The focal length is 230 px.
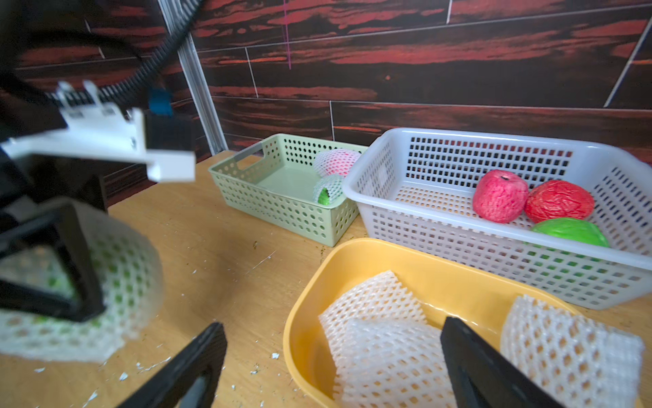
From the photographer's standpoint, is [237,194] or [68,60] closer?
[237,194]

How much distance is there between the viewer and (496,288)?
0.234 meters

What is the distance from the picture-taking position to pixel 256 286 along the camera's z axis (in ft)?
1.064

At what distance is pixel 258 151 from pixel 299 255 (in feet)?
1.016

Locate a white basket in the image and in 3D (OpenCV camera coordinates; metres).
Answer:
(388, 218), at (0.076, 0.020, 0.299)

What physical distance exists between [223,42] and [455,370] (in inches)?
29.78

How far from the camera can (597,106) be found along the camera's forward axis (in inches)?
12.88

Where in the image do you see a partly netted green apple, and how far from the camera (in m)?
[326,192], 0.384 m

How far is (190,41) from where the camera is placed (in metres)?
0.656

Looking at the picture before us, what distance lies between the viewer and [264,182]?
0.544m

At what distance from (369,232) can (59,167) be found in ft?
1.017

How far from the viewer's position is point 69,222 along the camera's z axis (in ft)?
0.429

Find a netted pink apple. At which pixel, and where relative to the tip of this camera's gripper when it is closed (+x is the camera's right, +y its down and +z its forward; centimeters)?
[337, 162], offset (1.4, -12.2, 35.2)

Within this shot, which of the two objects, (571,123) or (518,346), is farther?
(571,123)

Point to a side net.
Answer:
(571,349)

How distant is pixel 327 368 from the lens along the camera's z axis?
22.8cm

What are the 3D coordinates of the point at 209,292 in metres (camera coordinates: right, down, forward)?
(-0.171, 0.120, 0.323)

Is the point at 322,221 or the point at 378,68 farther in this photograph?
the point at 378,68

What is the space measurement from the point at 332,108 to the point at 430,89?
0.701 feet

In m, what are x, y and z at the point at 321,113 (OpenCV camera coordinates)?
(-0.021, -0.202, 0.556)

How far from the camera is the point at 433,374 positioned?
16.8 centimetres

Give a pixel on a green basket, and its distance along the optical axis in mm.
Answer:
(282, 208), 387 mm

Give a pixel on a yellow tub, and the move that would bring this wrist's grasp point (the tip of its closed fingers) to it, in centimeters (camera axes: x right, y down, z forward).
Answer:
(303, 328), offset (-2.7, 6.6, 12.9)
